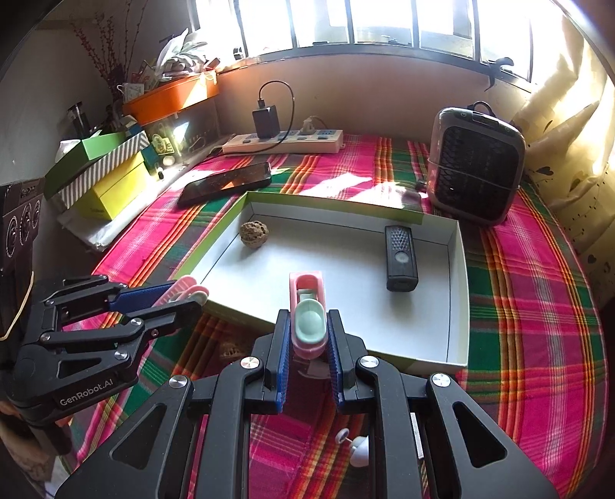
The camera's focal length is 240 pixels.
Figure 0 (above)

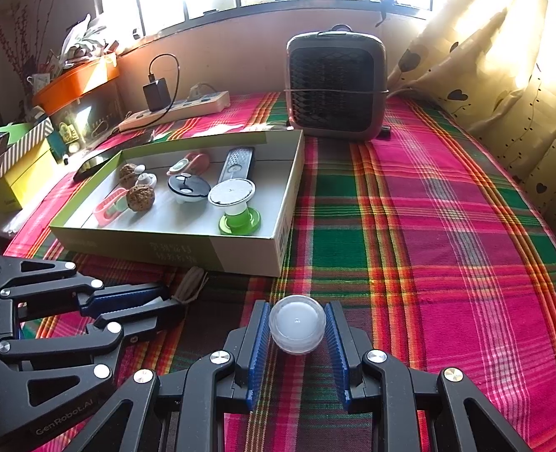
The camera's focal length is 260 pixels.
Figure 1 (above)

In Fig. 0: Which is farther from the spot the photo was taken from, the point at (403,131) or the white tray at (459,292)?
point at (403,131)

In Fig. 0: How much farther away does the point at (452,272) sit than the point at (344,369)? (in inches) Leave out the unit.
4.5

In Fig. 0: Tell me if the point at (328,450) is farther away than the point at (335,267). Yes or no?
No

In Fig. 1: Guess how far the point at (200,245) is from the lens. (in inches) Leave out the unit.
5.8

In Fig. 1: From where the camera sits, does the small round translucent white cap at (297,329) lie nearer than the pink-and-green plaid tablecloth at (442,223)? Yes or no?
Yes

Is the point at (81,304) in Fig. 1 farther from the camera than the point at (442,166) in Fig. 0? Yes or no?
No

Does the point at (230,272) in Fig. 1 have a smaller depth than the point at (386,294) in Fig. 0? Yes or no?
Yes

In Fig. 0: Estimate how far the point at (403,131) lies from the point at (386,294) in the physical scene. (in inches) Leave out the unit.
16.8

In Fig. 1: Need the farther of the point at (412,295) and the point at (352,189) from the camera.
point at (352,189)

